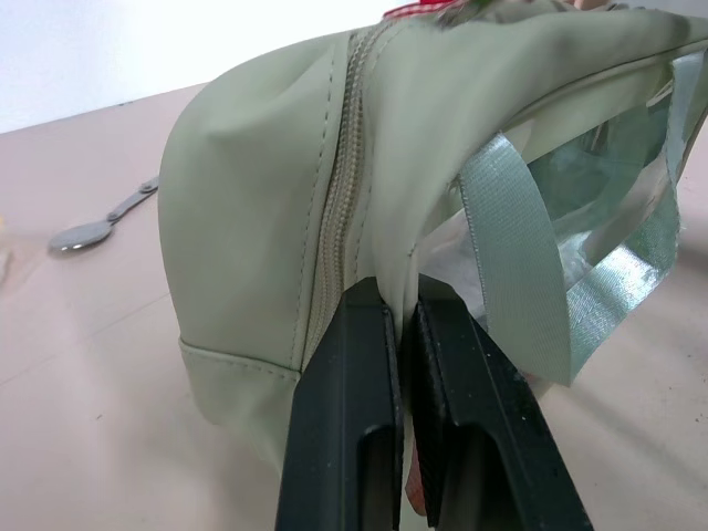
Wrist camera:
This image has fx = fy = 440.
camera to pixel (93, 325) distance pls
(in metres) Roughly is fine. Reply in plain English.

Somewhere near 0.25 metres.

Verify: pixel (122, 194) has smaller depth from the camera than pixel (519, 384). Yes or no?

no

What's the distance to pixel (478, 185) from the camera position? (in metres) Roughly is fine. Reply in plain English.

It's about 0.09 metres away.

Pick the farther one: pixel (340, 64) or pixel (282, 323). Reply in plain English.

My answer is pixel (282, 323).

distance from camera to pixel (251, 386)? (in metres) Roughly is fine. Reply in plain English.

About 0.13 metres from the camera.

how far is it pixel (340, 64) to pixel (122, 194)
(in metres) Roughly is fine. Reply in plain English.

Somewhere around 0.33 metres.

